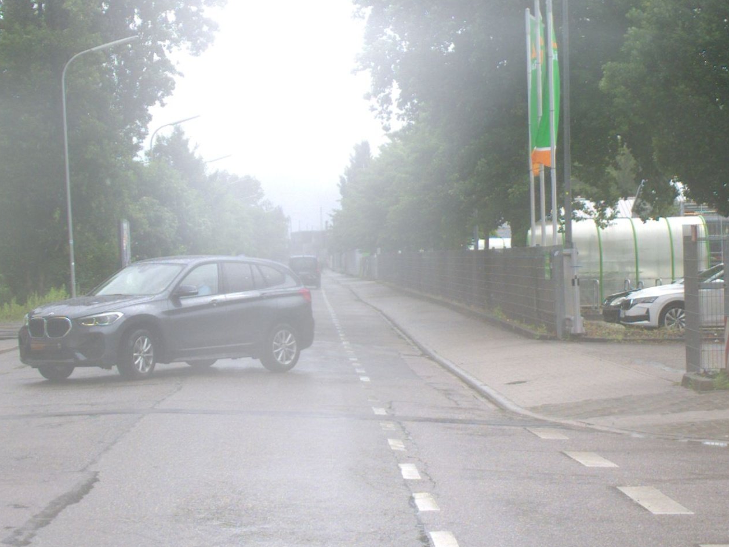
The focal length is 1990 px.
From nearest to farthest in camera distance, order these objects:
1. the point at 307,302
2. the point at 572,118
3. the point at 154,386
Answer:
the point at 154,386, the point at 307,302, the point at 572,118

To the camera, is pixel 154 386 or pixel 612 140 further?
pixel 612 140

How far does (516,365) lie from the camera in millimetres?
26528

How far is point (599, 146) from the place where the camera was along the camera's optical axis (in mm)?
47676

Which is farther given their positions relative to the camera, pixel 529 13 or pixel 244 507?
pixel 529 13

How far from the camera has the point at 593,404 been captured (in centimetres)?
2096

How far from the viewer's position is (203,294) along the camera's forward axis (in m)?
26.0

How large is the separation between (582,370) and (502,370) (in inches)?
66.4

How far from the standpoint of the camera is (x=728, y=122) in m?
35.0

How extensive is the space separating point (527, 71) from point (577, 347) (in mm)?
20311

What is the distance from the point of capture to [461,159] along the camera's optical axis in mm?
56121

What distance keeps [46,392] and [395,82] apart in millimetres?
28718

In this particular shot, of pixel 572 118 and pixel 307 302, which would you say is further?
pixel 572 118

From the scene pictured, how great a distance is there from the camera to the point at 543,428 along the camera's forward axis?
17.3 metres

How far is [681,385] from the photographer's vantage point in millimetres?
21335

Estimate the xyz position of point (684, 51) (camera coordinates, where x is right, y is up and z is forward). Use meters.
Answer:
(5.69, 3.92, 35.40)

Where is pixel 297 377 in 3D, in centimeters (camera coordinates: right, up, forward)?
(-77, -119, 2293)

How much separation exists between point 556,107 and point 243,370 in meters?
19.6

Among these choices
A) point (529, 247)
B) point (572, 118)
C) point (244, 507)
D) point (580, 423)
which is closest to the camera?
point (244, 507)

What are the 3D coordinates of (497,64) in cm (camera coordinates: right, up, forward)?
(338, 526, 5027)

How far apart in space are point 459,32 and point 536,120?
4118mm

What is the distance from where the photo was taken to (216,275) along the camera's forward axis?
1026 inches

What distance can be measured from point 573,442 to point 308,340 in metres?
11.7
